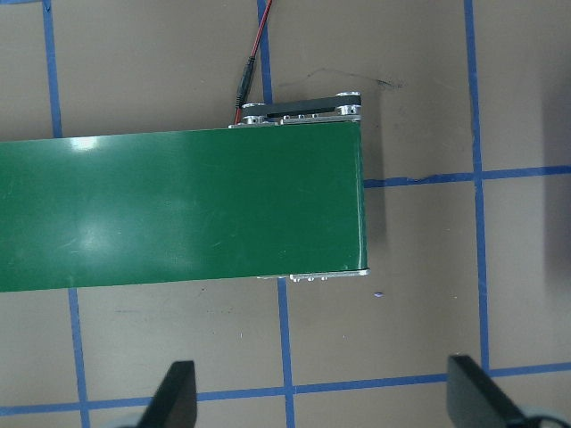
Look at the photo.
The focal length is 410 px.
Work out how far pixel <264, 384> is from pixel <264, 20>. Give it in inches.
16.5 in.
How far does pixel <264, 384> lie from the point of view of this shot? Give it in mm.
489 mm.
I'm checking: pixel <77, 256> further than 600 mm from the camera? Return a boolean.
False
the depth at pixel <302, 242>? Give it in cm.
40.9 cm.
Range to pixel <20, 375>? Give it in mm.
482 mm.
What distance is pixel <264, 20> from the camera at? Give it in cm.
45.8 cm.
